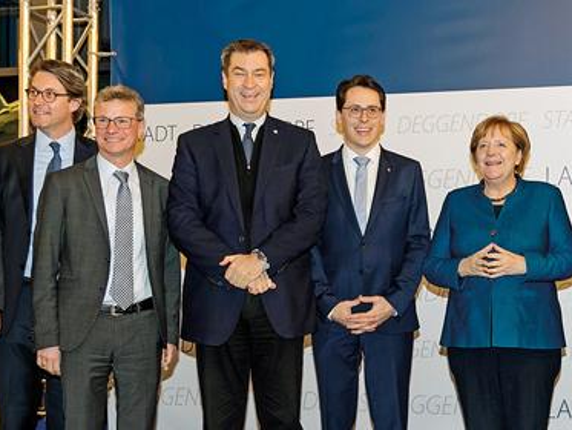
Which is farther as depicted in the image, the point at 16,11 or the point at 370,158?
the point at 16,11

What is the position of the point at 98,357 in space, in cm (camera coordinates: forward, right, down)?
(287, -68, 53)

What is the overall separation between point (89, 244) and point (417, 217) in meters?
1.32

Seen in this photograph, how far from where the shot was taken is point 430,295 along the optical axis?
4.20m

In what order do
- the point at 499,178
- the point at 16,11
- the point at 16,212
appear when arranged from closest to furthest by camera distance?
the point at 499,178
the point at 16,212
the point at 16,11

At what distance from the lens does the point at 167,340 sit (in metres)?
3.00

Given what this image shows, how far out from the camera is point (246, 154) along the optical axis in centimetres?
300

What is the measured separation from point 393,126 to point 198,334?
76.9 inches

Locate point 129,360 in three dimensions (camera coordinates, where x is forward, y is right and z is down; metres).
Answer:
(2.89, -0.58, 0.55)

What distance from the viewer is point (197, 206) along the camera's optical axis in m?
2.94

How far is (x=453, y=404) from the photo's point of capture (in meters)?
4.13

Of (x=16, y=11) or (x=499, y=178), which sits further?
(x=16, y=11)

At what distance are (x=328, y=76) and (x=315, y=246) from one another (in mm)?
1631

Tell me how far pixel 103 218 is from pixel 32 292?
14.9 inches

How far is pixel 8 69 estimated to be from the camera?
587cm

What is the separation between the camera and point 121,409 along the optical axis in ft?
9.52

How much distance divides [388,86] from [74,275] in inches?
86.7

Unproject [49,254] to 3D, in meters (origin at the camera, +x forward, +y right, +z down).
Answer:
(2.89, -0.86, 0.15)

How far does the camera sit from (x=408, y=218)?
313cm

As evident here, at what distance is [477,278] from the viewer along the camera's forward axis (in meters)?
2.80

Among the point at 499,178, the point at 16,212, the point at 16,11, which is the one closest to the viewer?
the point at 499,178

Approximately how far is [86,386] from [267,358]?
0.66 meters

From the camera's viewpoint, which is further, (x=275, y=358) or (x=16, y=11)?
(x=16, y=11)
